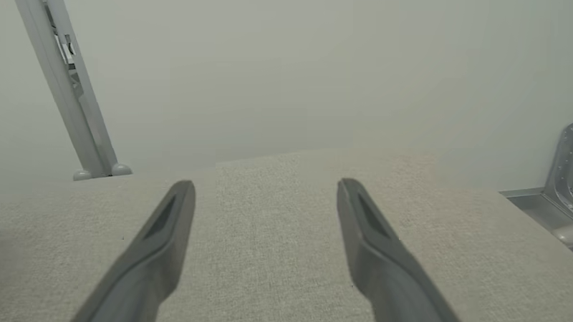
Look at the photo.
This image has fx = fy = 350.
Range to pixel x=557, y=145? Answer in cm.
About 77.6 centimetres.
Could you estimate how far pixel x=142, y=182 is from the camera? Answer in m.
About 0.404 metres.
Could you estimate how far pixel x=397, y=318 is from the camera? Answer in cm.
About 7.0 centimetres.
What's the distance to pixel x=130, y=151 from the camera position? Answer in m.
About 0.697 metres.
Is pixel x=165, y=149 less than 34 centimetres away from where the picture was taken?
No.
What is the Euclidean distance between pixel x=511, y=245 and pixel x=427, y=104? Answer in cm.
About 48.7 centimetres.
